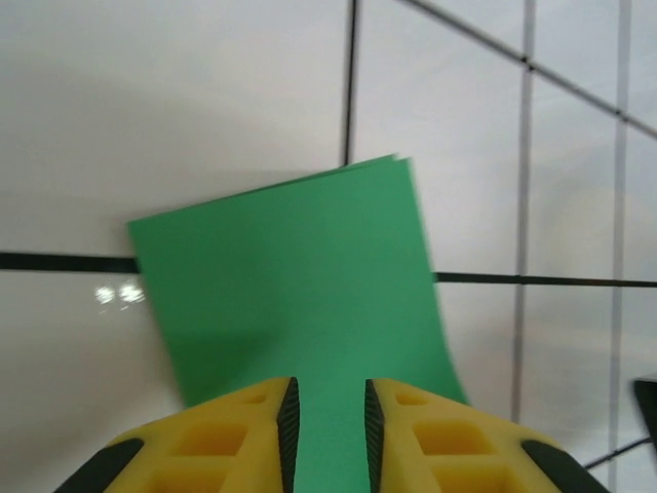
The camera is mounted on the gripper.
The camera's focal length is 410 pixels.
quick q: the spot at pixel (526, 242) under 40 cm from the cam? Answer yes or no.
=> yes
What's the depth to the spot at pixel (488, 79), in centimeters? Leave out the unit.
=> 17.1
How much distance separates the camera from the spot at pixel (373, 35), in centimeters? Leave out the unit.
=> 13.7
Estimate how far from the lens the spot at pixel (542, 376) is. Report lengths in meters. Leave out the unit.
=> 0.193
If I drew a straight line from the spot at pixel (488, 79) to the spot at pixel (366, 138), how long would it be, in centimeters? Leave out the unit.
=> 7.4
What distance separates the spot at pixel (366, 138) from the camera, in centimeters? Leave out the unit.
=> 13.5
